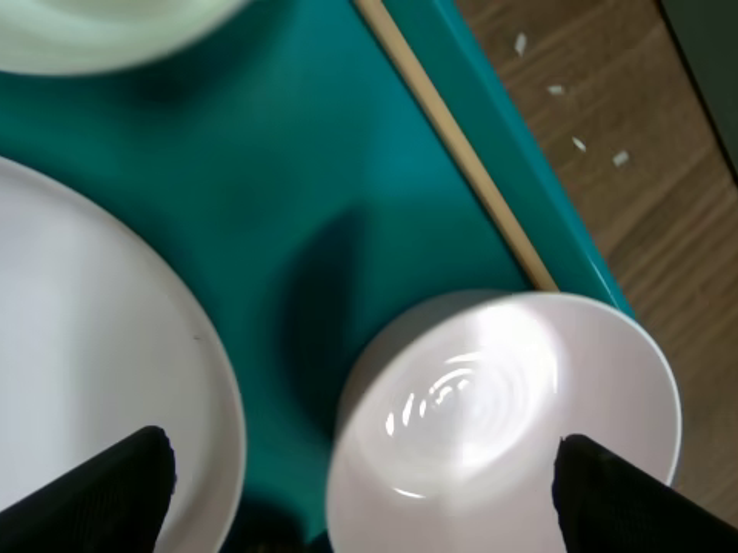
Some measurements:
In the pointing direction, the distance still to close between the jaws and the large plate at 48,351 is 6.3 centimetres.
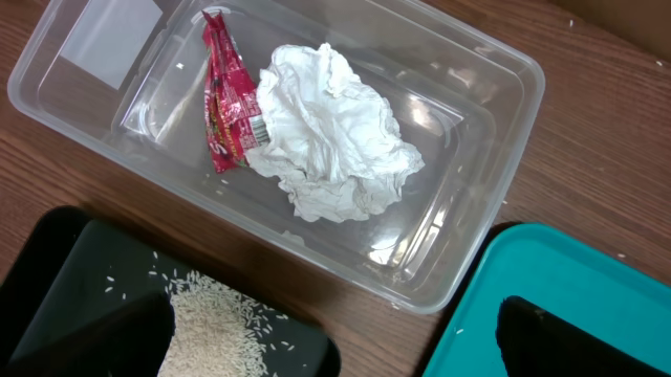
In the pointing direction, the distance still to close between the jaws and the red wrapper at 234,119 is 22.3 centimetres.
